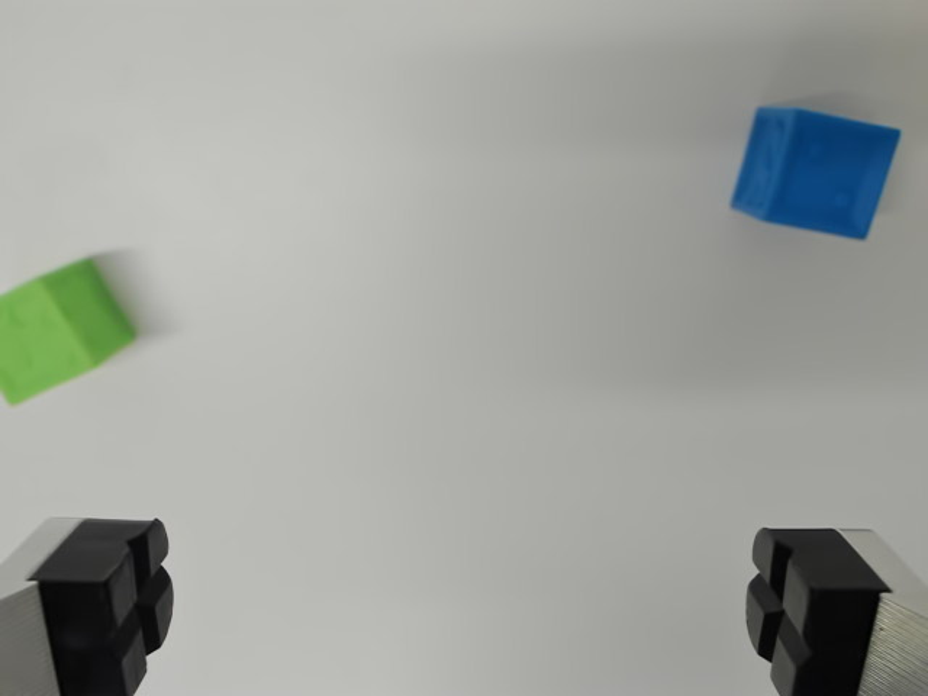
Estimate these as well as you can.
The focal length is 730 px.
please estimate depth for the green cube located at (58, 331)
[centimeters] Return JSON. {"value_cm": 38.6}
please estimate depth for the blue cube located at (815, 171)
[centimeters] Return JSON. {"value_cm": 35.6}
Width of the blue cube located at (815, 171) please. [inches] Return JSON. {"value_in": 2.7}
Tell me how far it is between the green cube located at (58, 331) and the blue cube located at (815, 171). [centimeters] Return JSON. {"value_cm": 38.9}
